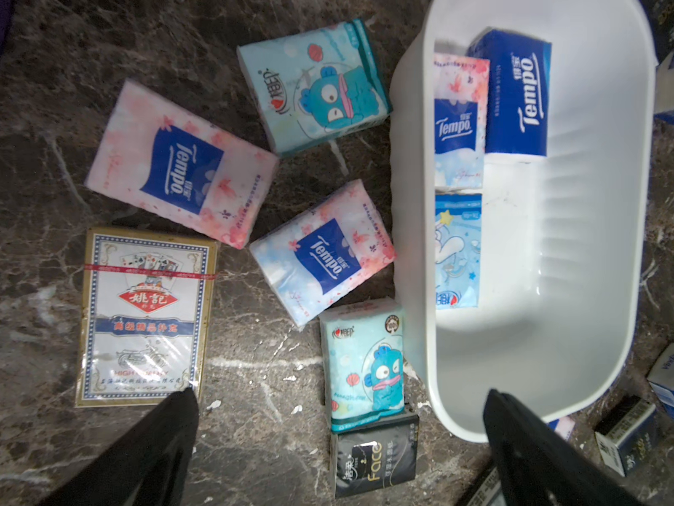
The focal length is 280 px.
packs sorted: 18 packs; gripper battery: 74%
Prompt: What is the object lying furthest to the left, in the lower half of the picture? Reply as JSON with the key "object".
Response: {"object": "boxed deck of playing cards"}

Prompt: From where the fingers are now, what move reaches the pink-and-blue Tempo pack located at (460, 123)? Give all three directions. Answer in m. Leave out the unit. Positive means left and down and forward.
Response: -0.069, -0.072, 0.122

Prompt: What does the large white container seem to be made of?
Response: It seems to be made of smooth white plastic.

Prompt: Determine whether the light blue cartoon pack located at (458, 249) is within 0.3 meters of the end-effector fingertips. Answer yes or no.
Response: yes

Prompt: lateral offset of the dark blue Tempo pack located at (515, 91) from the gripper fingers? Answer in m. Leave out the unit. Positive means left.
Response: -0.108

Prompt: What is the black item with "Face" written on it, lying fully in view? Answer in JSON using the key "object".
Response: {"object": "pack of tissues"}

Prompt: i need the depth for the card box located at (144, 315)
Answer in m. Leave out the unit.
Response: 0.149

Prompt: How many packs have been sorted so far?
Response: 18 packs

